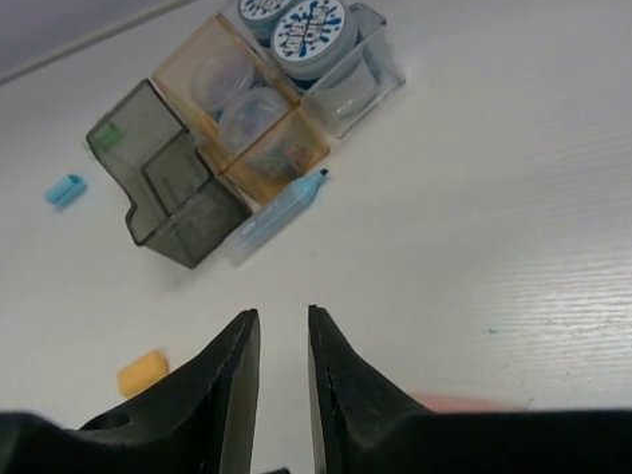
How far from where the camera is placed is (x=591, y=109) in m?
0.349

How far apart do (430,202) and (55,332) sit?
0.362 meters

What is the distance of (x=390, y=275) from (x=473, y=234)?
60mm

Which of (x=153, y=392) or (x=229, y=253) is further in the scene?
(x=229, y=253)

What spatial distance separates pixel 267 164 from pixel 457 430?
379 mm

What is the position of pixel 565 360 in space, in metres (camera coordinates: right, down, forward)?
(0.139, 0.069, 0.294)

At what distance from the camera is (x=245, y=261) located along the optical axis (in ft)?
1.383

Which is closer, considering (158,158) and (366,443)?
(366,443)

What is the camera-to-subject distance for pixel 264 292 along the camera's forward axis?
0.401m

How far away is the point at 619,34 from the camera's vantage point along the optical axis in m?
0.362

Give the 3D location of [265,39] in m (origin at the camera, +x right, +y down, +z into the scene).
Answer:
(-0.041, -0.162, 0.437)

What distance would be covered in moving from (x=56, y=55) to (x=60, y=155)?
22.8 cm

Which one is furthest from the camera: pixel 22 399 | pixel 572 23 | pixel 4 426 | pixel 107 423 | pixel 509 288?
pixel 22 399

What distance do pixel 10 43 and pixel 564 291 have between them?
80.2cm

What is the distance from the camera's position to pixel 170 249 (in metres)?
0.411

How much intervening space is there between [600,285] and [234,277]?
255 mm

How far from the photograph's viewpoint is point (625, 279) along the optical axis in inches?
11.72

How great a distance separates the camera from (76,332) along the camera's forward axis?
1.552 feet

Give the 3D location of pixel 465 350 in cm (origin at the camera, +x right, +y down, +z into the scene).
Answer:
(9.0, 6.8, 32.0)

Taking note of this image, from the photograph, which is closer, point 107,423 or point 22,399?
point 107,423

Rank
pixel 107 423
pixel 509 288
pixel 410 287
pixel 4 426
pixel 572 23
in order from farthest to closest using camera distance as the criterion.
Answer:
pixel 572 23 → pixel 410 287 → pixel 509 288 → pixel 107 423 → pixel 4 426

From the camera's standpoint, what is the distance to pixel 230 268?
0.426 metres

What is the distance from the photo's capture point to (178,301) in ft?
1.426
